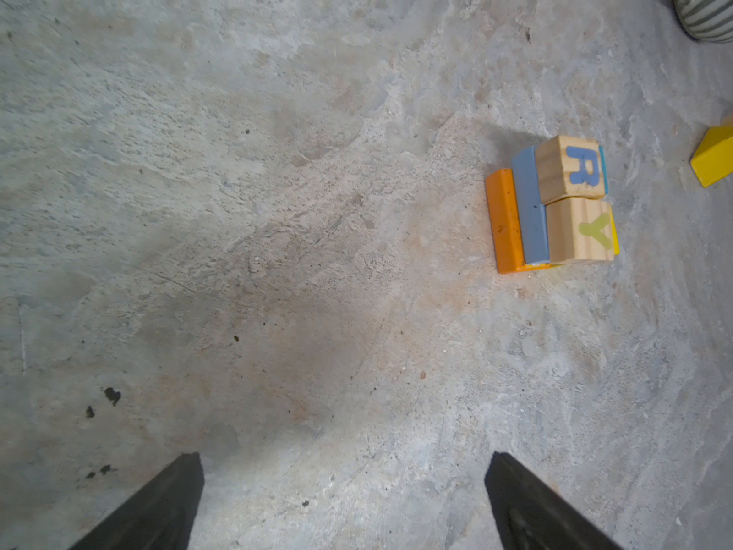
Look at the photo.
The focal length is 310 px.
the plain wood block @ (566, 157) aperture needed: 3 centimetres.
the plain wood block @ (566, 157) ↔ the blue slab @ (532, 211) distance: 3 centimetres.
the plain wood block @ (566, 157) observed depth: 16 centimetres.
